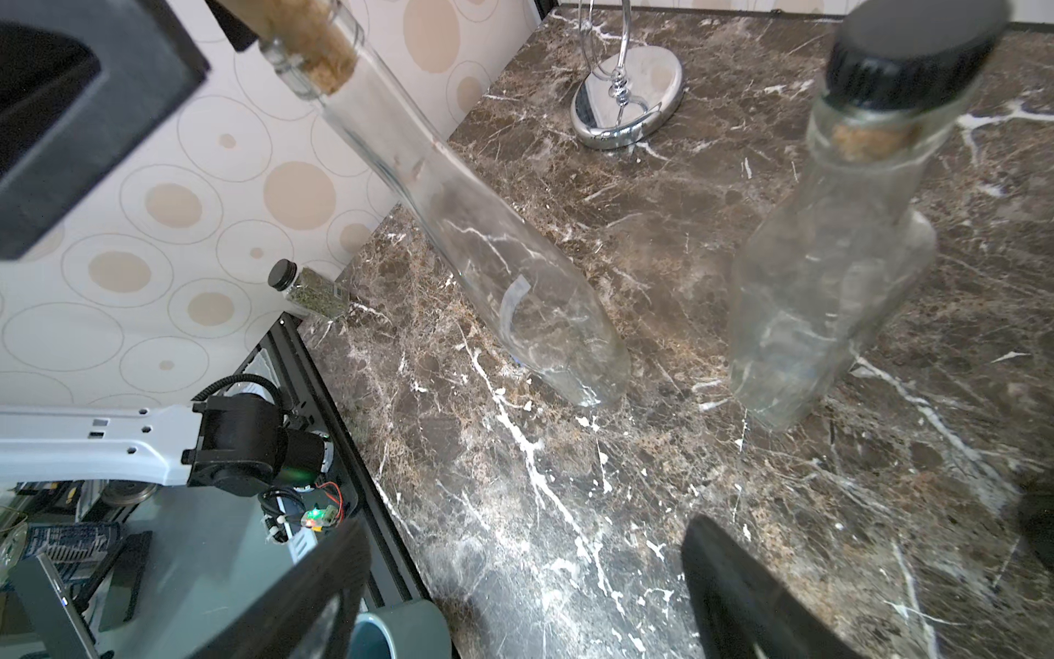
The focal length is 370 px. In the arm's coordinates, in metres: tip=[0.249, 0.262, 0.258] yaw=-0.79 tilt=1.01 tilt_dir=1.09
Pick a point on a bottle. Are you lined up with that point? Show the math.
Bottle: pixel (829, 266)
Going straight down, the gripper lands at: (662, 537)
Offset right in the picture ≈ 0.096 m
Offset up in the picture ≈ 0.080 m
Picture right, in the arm's axes = (cos(yaw), sin(yaw)) = (cos(-0.79), sin(-0.79)) = (0.704, -0.710)
Picture up, in the arm's axes = (-sin(yaw), cos(yaw)) = (0.710, 0.704)
Move = offset right × picture right + offset up × picture up = 0.096 × (0.704, -0.710) + 0.080 × (0.710, 0.704) = (0.124, -0.012) m
Goal = tip + move = (0.249, 0.262) + (0.124, -0.012) = (0.373, 0.250) m
Distance to move = √(0.124² + (-0.012)²) = 0.125 m
Lined up (within 0.02 m)? 0.125 ≥ 0.02, so no
